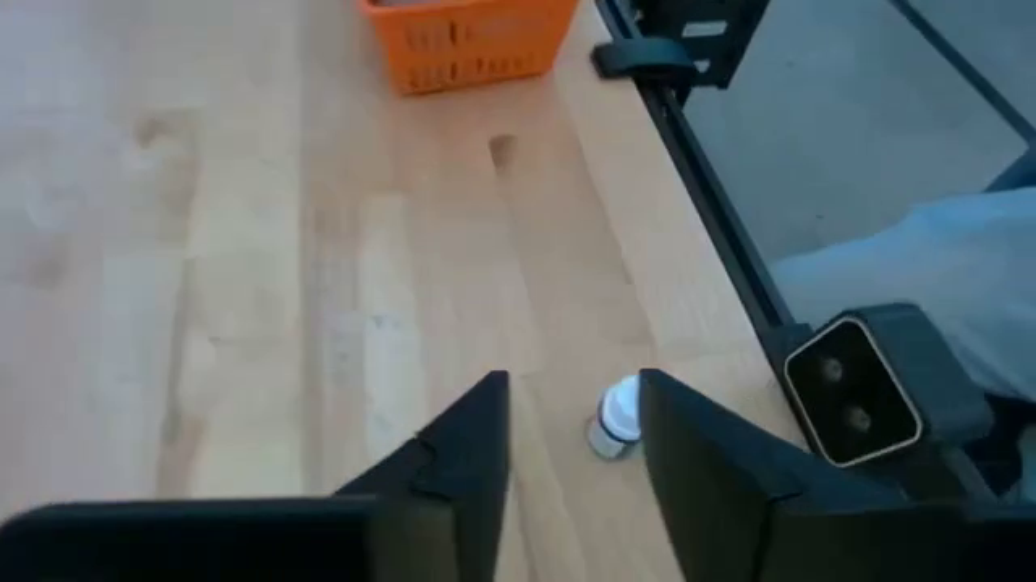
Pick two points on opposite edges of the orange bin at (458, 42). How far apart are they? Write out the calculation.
True span ≈ 9.4 cm
Edge pixels: (381, 46), (559, 46)
Span in pixels = 559 - 381 = 178 px
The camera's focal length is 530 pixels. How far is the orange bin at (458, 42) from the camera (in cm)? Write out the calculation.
Depth = focal length * true span / span in pixels = 530 * 9.4 / 178 = 28.0 cm
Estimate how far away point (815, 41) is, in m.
1.79
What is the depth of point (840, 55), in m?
1.76
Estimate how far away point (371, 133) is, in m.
0.27
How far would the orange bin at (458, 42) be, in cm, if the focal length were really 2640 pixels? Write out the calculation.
Depth = focal length * true span / span in pixels = 2640 * 9.4 / 178 = 139.4 cm
